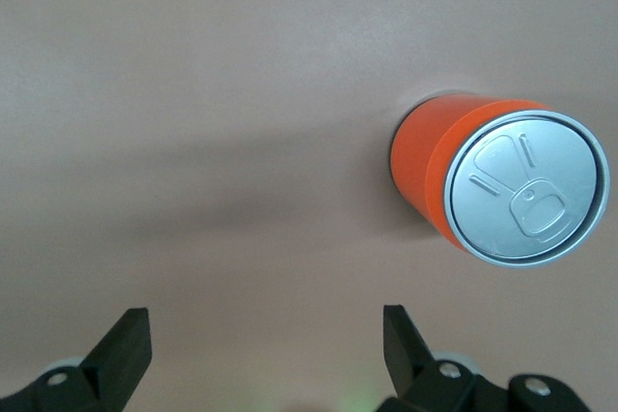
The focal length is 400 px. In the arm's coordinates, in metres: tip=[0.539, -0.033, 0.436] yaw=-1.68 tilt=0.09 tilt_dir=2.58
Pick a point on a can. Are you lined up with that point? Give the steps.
Can: at (508, 175)
Spot straight below the gripper: (294, 149)
Offset right in the picture ≈ 0.218 m
Offset up in the picture ≈ 0.002 m
Picture right, in the arm's axes = (cos(yaw), sin(yaw)) = (cos(-1.68), sin(-1.68)) = (-0.109, -0.994)
Picture up, in the arm's axes = (-sin(yaw), cos(yaw)) = (0.994, -0.109)
Move = offset right × picture right + offset up × picture up = 0.218 × (-0.109, -0.994) + 0.002 × (0.994, -0.109) = (-0.022, -0.217) m
Goal = tip + move = (0.539, -0.033) + (-0.022, -0.217) = (0.517, -0.250) m
Length of the move = √((-0.022)² + (-0.217)²) = 0.218 m
Lined up (within 0.02 m)? 0.218 ≥ 0.02, so no
